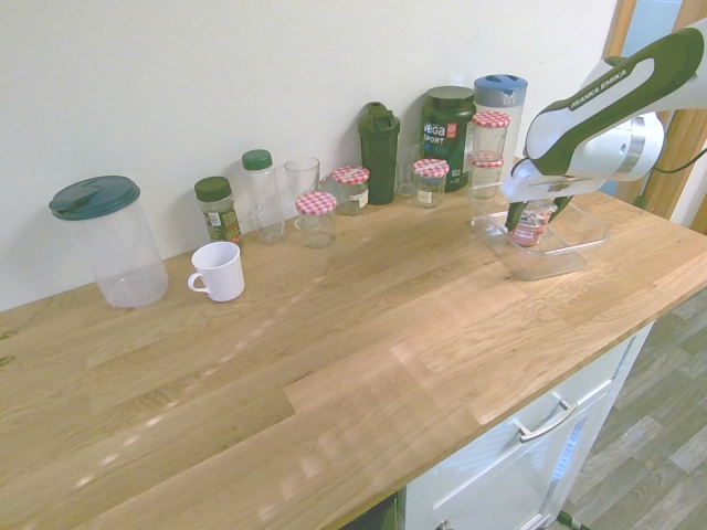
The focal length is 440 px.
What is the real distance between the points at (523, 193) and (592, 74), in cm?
20.9
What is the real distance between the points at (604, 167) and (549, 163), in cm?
7.4
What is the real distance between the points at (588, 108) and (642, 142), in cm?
11.6
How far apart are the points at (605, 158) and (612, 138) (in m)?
0.026
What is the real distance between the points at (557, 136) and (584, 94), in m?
0.058
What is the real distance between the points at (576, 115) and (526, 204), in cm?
28.4
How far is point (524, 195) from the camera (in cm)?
77.3
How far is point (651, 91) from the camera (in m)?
0.442
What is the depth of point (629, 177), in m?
0.608
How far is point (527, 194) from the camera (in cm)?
77.3
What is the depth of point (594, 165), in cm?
58.7
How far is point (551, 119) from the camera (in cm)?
57.7
